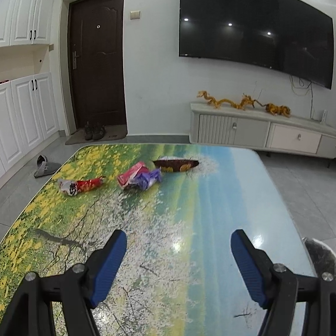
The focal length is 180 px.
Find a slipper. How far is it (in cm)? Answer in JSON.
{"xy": [45, 167], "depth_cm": 124.1}
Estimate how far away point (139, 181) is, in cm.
35.0
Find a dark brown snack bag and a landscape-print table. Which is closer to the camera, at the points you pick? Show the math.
Dark brown snack bag: pixel (175, 165), depth: about 41.8 cm
Landscape-print table: pixel (211, 209), depth: about 33.0 cm
Compare the depths: 33.0 < 41.8
Closer: landscape-print table
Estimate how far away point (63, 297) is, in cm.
5.0
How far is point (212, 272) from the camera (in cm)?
22.6
